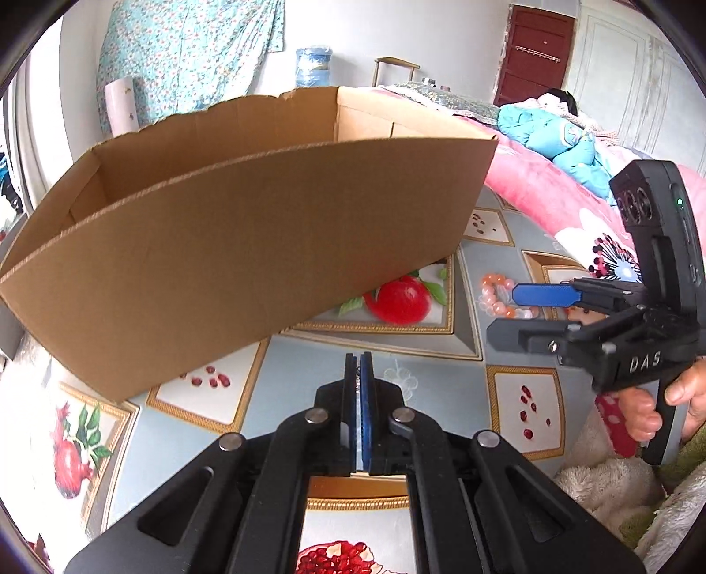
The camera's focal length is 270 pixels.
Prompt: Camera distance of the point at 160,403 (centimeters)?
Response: Looks like 12 cm.

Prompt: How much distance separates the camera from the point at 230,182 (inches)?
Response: About 3 in.

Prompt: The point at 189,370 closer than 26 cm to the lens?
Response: yes

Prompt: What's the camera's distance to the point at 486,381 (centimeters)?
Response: The point at 486,381 sits about 15 cm away.

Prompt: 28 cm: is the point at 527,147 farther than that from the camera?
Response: yes

